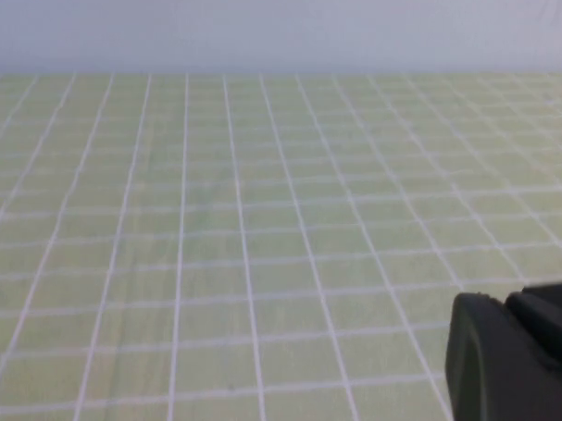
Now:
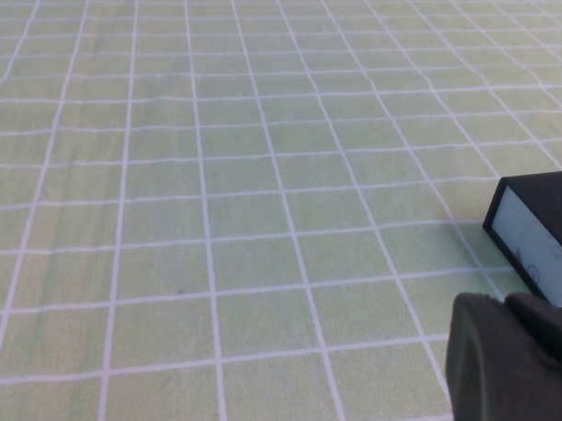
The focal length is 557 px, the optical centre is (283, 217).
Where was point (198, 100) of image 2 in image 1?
[243, 206]
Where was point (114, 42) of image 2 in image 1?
[167, 153]
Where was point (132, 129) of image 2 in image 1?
[185, 234]
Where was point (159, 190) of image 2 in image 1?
[210, 291]
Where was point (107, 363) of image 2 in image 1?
out of view
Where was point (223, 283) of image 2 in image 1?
[269, 379]
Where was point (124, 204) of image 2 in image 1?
[179, 305]
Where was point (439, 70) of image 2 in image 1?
[462, 174]
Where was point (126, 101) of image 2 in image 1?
[179, 208]
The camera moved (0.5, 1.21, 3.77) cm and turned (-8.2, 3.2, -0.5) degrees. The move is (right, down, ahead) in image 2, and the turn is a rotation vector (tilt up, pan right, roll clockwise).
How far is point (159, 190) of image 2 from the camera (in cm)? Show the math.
Match in image 1: (210, 291)
Lens distortion: small
Corrected for the turn = (210, 291) rotated by (8.2, -3.2, 0.5) degrees = (179, 210)
Parallax in x = 179 − 159 = 20 px
Pixels from centre = 179 − 283 = -104 px
Depth = (focal length × move right − pixels from centre × move ahead) ÷ parallax = (557 × 0.5 − (-104) × 3.77) ÷ 20 = (278.5 − (-392.08)) ÷ 20 = 670.58 ÷ 20 = 33.5 cm
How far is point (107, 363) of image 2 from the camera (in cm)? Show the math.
Match in image 1: out of view, so can't triangulate
Depth ≈ 24.9 cm
